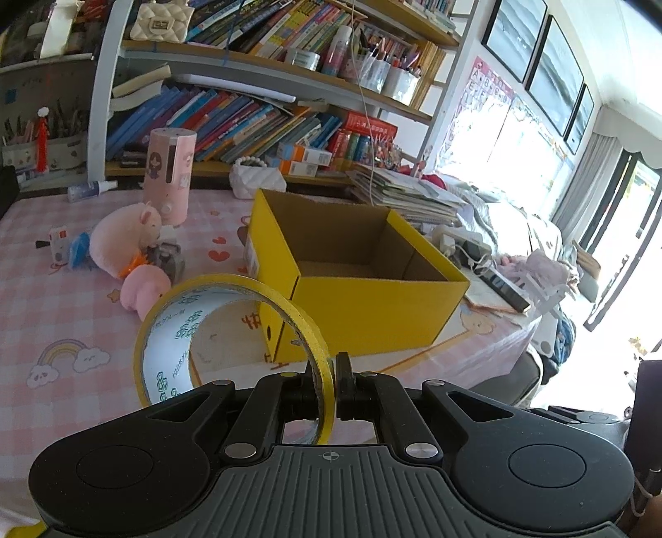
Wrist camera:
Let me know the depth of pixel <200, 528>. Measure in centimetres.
3.6
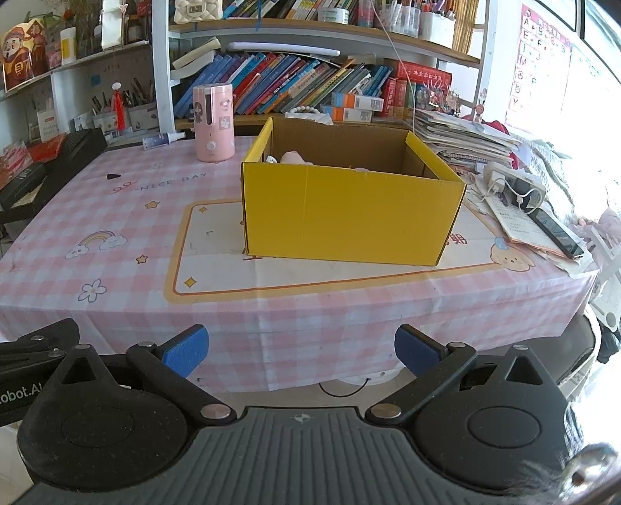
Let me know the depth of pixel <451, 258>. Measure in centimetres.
35.8
